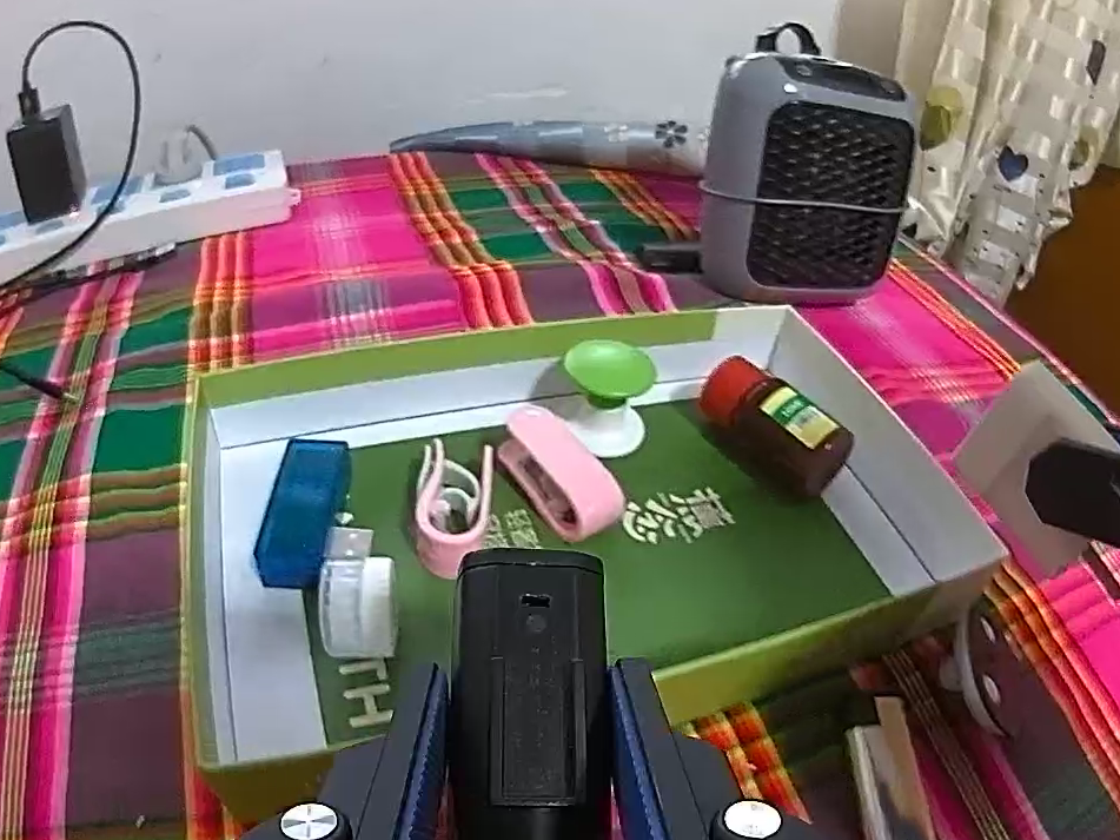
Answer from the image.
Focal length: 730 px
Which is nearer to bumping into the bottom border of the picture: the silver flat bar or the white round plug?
The silver flat bar.
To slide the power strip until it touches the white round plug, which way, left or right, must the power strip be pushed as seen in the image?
Right.
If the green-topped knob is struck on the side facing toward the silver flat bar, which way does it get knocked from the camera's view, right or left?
Left.
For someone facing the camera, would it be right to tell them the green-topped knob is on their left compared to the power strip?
Yes.
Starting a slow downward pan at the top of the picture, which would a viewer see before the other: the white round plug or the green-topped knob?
The green-topped knob.
